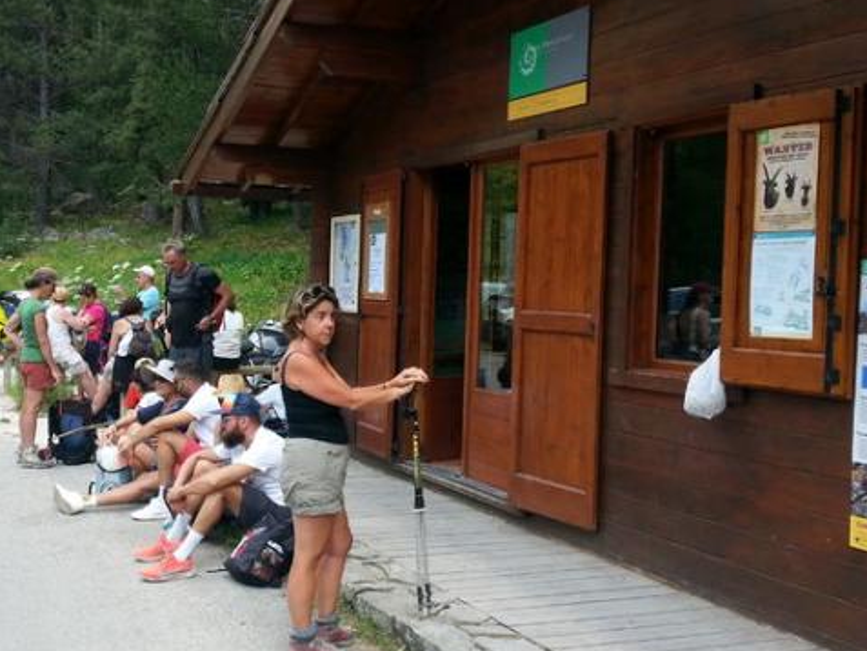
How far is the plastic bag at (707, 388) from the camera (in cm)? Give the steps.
Edge pixels: (712, 350), (720, 414)
True span ≈ 32.0 cm
Apparent span = √((720 - 712)² + (414 - 350)²) = 64 px
Focal length ≈ 1050 px
Distance from the camera = focal length × true span / apparent span = 1050 × 32.0 / 64 = 525.0 cm
